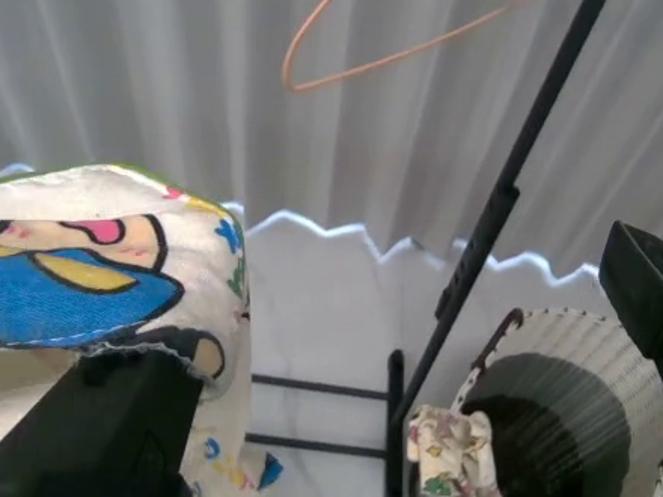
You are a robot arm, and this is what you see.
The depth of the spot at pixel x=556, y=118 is 112 cm.
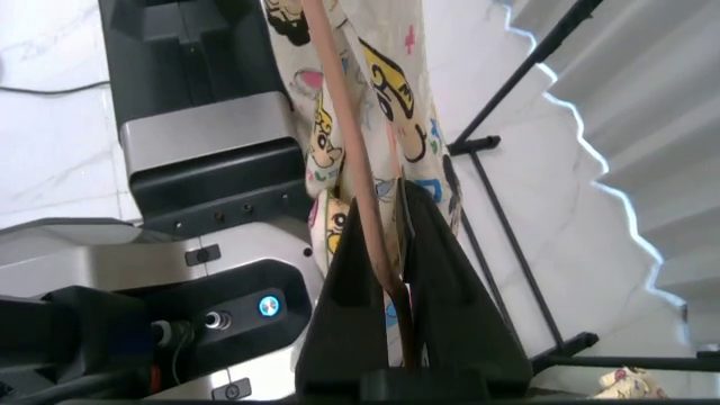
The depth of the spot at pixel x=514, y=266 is 116 cm.
